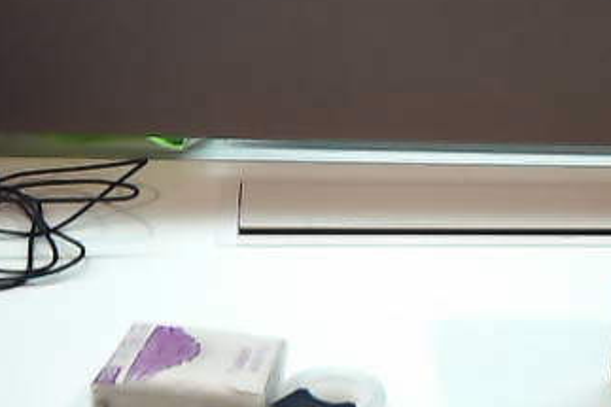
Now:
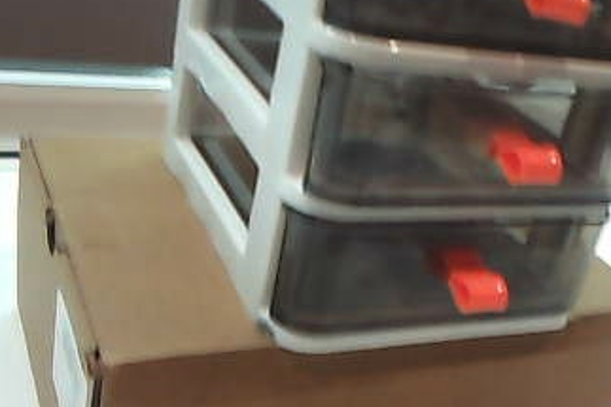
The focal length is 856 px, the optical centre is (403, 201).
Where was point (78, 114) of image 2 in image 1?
[591, 191]
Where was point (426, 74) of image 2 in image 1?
out of view
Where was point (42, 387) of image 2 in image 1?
out of view
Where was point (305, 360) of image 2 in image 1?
out of view
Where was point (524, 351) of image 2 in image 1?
out of view
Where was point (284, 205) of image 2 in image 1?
out of view
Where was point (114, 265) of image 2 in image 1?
out of view
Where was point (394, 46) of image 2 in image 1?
out of view
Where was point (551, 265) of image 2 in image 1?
out of view
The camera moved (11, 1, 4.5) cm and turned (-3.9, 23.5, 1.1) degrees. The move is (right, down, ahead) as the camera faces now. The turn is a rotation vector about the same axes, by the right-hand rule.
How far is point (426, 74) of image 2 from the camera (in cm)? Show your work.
Match in image 1: out of view, so can't triangulate
Depth ≈ 26.3 cm
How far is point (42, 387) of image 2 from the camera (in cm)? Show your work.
Match in image 1: out of view, so can't triangulate
Depth ≈ 36.0 cm
